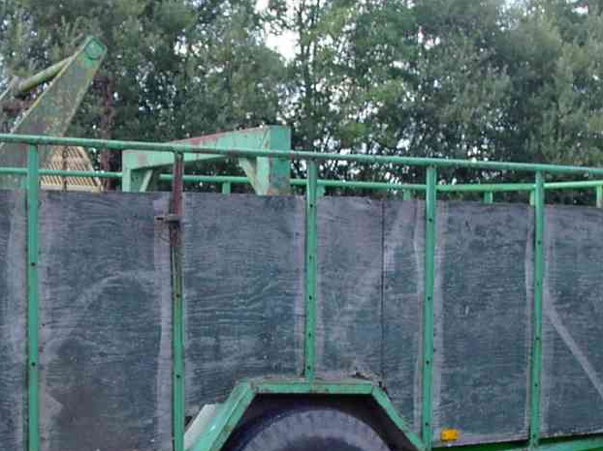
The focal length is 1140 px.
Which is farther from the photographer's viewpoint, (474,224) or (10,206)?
(474,224)

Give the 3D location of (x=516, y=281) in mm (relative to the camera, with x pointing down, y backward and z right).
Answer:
(322, -6586, 1230)

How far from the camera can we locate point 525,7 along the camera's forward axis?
2935 centimetres

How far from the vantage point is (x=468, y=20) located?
25978 mm

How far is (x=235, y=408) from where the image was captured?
5.50 metres

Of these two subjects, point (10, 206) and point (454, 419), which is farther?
point (454, 419)

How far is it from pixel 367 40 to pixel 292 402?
1929cm

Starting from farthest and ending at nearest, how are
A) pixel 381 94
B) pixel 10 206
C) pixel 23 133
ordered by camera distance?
pixel 381 94 → pixel 23 133 → pixel 10 206

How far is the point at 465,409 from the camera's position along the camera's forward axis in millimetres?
6352

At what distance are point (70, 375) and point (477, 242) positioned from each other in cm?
249

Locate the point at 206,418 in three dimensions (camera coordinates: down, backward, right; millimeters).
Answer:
(944, -5516, -461)

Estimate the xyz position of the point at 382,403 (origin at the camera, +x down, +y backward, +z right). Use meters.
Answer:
(0.93, -5.96, 0.43)

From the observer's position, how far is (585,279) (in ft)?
22.6

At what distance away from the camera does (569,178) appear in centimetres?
2279

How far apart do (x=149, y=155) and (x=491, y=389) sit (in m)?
2.97

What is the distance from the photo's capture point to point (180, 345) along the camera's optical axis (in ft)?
17.9

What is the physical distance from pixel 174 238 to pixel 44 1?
637 inches

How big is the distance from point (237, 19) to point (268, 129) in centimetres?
1702

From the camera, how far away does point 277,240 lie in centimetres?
579

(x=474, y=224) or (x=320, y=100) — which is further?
(x=320, y=100)

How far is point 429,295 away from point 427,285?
2.2 inches

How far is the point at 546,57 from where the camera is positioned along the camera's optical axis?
26.3 m

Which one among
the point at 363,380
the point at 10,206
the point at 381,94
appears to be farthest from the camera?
the point at 381,94
